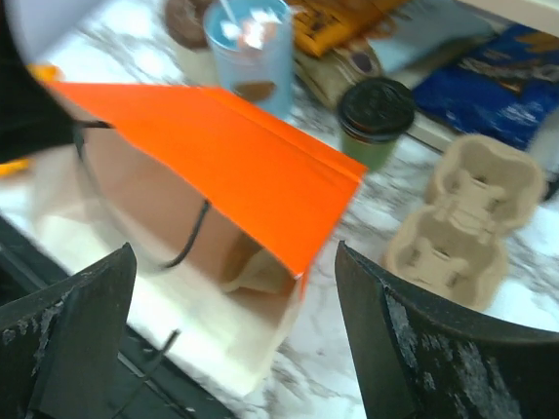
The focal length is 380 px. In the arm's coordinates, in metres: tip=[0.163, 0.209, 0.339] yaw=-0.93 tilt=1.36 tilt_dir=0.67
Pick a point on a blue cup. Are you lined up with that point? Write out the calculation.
Blue cup: pixel (259, 74)
Going straight down, the gripper lands at: (282, 356)
Offset right in the picture: about -0.007 m
Offset up in the picture: about 0.316 m
Picture right, in the arm's axes = (cos(yaw), sin(yaw)) = (cos(-0.93), sin(-0.93)) = (0.598, -0.802)
Picture up, in the arm's axes = (-sin(yaw), cos(yaw)) = (0.802, 0.598)
Move = offset right * picture right + offset up * picture up = -0.007 * (0.598, -0.802) + 0.316 * (0.802, 0.598) = (0.249, 0.195) m
Goal = tip + move = (0.163, 0.209) + (0.249, 0.195) = (0.412, 0.404) m
Distance to move = sqrt(0.249^2 + 0.195^2) = 0.316 m
Lined up (within 0.02 m)? 0.316 >= 0.02, so no
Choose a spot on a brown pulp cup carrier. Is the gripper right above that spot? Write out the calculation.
Brown pulp cup carrier: pixel (486, 188)
Going straight down, the gripper lands at: (282, 356)
Offset right in the picture: about 0.254 m
Offset up in the picture: about 0.176 m
Picture right, in the arm's axes = (cos(yaw), sin(yaw)) = (cos(-0.93), sin(-0.93)) = (0.598, -0.802)
Picture up, in the arm's axes = (-sin(yaw), cos(yaw)) = (0.802, 0.598)
Move = offset right * picture right + offset up * picture up = 0.254 * (0.598, -0.802) + 0.176 * (0.802, 0.598) = (0.293, -0.098) m
Goal = tip + move = (0.163, 0.209) + (0.293, -0.098) = (0.456, 0.111) m
Distance to move = sqrt(0.293^2 + (-0.098)^2) = 0.309 m
Lined up (within 0.02 m)? 0.309 >= 0.02, so no
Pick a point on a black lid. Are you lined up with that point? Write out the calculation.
Black lid: pixel (378, 107)
Going straight down, the gripper lands at: (282, 356)
Offset right in the picture: about 0.127 m
Offset up in the picture: about 0.249 m
Picture right, in the arm's axes = (cos(yaw), sin(yaw)) = (cos(-0.93), sin(-0.93)) = (0.598, -0.802)
Picture up, in the arm's axes = (-sin(yaw), cos(yaw)) = (0.802, 0.598)
Move = offset right * picture right + offset up * picture up = 0.127 * (0.598, -0.802) + 0.249 * (0.802, 0.598) = (0.276, 0.047) m
Goal = tip + move = (0.163, 0.209) + (0.276, 0.047) = (0.439, 0.256) m
Distance to move = sqrt(0.276^2 + 0.047^2) = 0.280 m
Lined up (within 0.02 m)? 0.280 >= 0.02, so no
